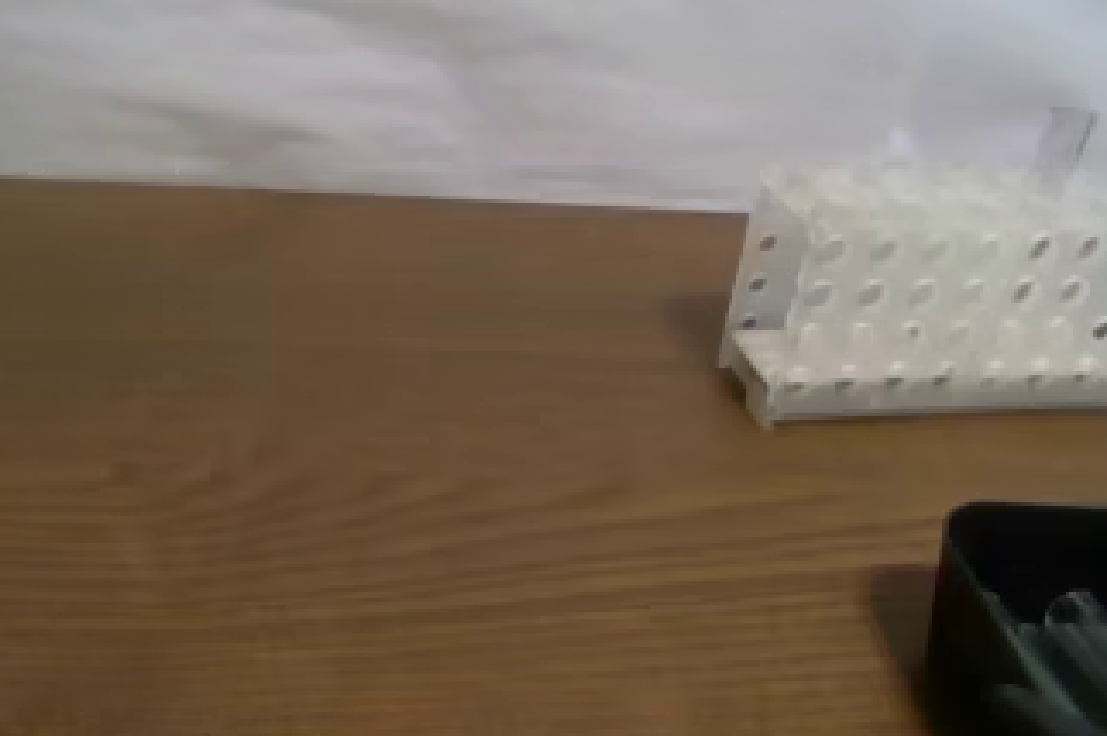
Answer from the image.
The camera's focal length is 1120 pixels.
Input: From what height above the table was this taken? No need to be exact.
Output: It's 259 mm up.
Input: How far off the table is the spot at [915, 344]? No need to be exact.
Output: Its height is 35 mm.
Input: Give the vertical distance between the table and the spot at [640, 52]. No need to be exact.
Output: Its height is 89 mm.
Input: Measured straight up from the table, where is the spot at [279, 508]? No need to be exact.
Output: It's 0 mm up.
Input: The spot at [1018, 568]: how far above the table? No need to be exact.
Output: Its height is 27 mm.
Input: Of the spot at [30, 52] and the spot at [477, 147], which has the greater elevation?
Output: It's the spot at [30, 52].
